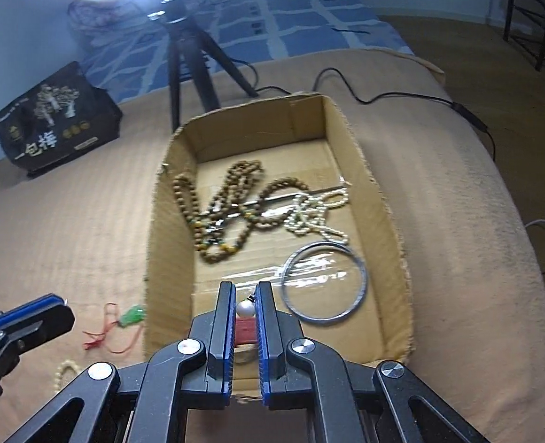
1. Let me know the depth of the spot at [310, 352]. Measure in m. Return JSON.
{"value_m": 0.076}
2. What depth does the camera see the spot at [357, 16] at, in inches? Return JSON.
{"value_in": 21.2}
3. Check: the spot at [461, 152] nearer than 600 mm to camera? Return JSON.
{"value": true}
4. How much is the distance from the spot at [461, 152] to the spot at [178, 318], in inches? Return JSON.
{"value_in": 13.5}
